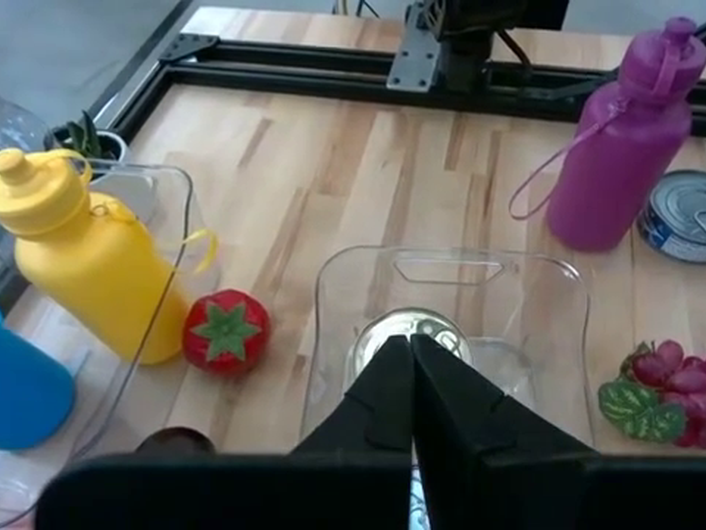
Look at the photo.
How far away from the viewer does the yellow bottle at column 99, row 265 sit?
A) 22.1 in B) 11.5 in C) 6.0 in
B)
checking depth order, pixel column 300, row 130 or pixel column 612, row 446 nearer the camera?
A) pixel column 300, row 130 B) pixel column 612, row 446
B)
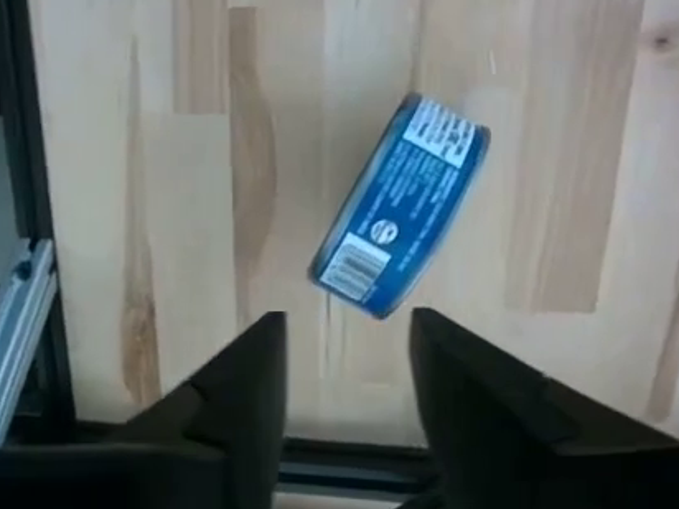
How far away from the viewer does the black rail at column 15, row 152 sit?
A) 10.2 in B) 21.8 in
A)
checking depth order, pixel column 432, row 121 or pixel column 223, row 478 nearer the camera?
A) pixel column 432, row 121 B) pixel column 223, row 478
B)
